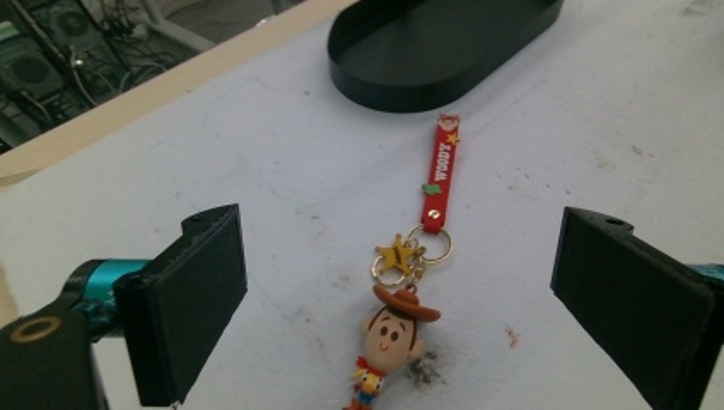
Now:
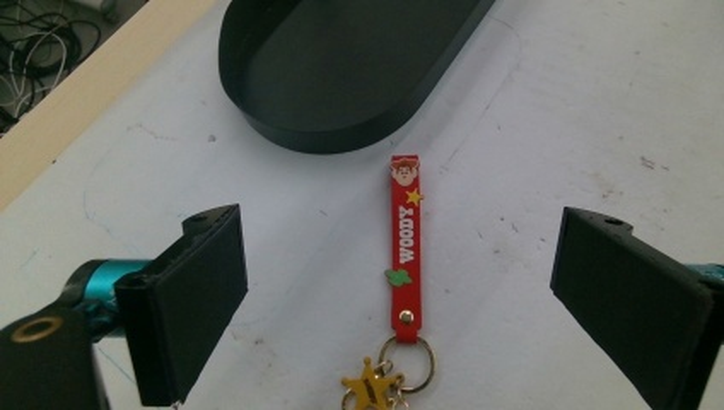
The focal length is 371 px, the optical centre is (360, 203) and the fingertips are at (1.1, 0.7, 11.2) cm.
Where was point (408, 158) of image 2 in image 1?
[452, 115]
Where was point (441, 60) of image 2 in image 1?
[486, 62]
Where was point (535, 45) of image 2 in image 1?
[558, 70]
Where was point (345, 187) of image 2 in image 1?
[400, 134]
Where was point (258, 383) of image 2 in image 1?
[309, 243]
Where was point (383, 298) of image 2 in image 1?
[417, 203]
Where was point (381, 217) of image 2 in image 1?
[425, 153]
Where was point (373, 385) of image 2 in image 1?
[400, 251]
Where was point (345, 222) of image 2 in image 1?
[397, 154]
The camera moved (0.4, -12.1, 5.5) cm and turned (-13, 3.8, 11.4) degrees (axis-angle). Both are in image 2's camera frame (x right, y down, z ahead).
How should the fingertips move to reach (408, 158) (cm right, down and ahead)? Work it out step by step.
Same point in image 1: (452, 115)
Lens distortion: small
Without the rotation = (452, 115) rotated by (13, -3.8, -11.4) degrees = (404, 6)
Parallax in y = 6 - 158 = -152 px
Pixels from centre = 6 - 203 = -197 px
Depth = (focal length * move down - pixels from centre * move ahead) / parallax = (371 * (-12.1) - (-197) * 5.5) / (-152) = (-4489.1 - (-1083.5)) / (-152) = -3405.6 / (-152) = 22.4 cm
Right of the camera = (x - centre x) * depth / focal length = (408 - 360) * 22.4 / 371 = 2.9 cm
Down from the camera = (y - centre y) * depth / focal length = (158 - 203) * 22.4 / 371 = -2.7 cm
Offset = (right, down, depth) - fingertips = (2.9, -2.7, 22.4) - (1.1, 0.7, 11.2) = (1.8, -3.4, 11.2) cm
If I closed now, would that point be between the fingertips? no
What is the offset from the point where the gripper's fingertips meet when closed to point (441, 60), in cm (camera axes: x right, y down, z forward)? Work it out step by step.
Same point in image 1: (486, 62)
Lens distortion: small
Without the rotation = (486, 62) rotated by (13, -3.8, -11.4) degrees = (431, -65)
Parallax in y = -65 - 60 = -125 px
Pixels from centre = -65 - 203 = -268 px
Depth = (focal length * move down - pixels from centre * move ahead) / parallax = (371 * (-12.1) - (-268) * 5.5) / (-125) = (-4489.1 - (-1474)) / (-125) = -3015.1 / (-125) = 24.1 cm
Right of the camera = (x - centre x) * depth / focal length = (441 - 360) * 24.1 / 371 = 5.3 cm
Down from the camera = (y - centre y) * depth / focal length = (60 - 203) * 24.1 / 371 = -9.3 cm
Offset = (right, down, depth) - fingertips = (5.3, -9.3, 24.1) - (1.1, 0.7, 11.2) = (4.2, -10.0, 12.9) cm
If I closed now, would that point be between the fingertips? no
